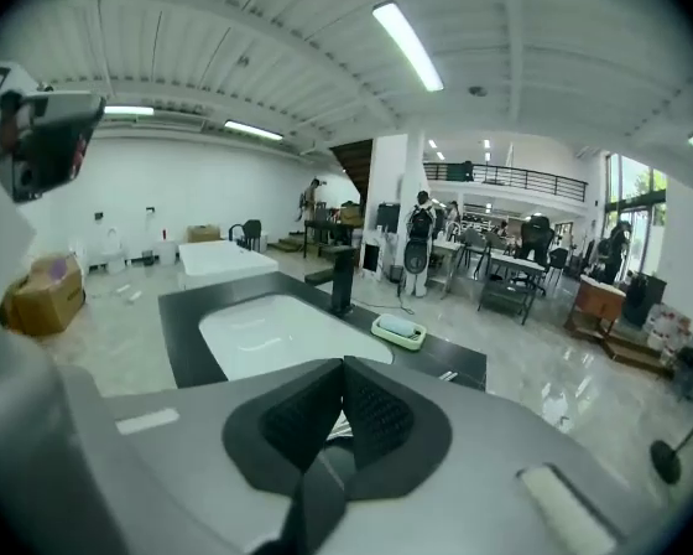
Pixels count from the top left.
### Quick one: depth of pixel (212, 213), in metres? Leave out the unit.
3.78

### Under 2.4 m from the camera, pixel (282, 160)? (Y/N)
N

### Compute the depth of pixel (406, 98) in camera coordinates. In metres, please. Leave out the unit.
2.05

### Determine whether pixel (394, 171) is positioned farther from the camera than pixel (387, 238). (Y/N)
Y

